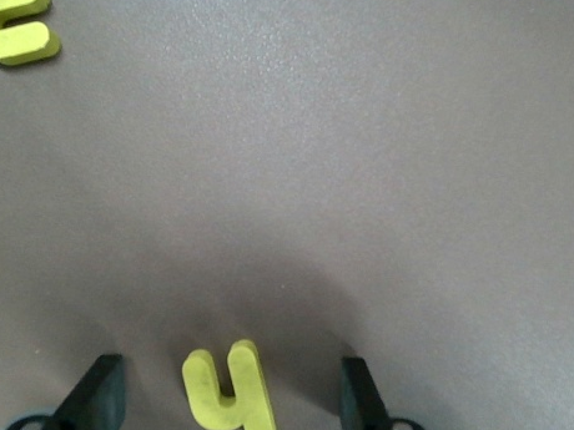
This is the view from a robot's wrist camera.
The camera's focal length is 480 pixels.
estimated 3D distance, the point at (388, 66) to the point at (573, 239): 7.9 centimetres.
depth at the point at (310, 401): 15.5 centimetres.
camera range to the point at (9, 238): 15.2 centimetres.
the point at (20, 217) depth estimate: 15.1 centimetres.
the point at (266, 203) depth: 15.2 centimetres.
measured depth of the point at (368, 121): 15.1 centimetres.
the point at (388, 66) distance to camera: 15.0 centimetres.
